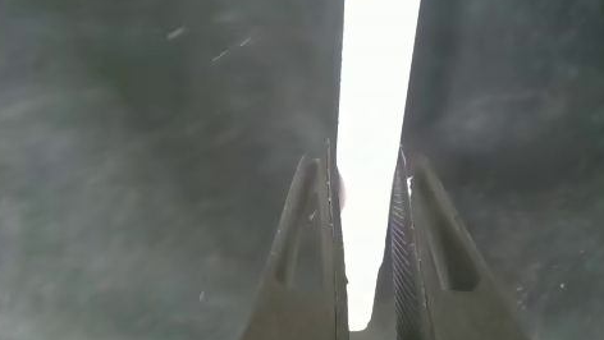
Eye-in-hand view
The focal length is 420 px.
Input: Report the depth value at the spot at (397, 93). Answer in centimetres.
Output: Depth: 11.9 cm.
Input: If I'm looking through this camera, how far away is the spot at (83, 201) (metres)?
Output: Close to 0.158 m.
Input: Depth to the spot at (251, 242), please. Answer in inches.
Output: 6.2 in or so.
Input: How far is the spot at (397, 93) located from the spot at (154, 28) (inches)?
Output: Close to 2.8 in.
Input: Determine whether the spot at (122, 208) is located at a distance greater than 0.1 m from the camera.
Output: Yes.
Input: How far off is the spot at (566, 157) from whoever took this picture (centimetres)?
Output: Depth: 12.0 cm.
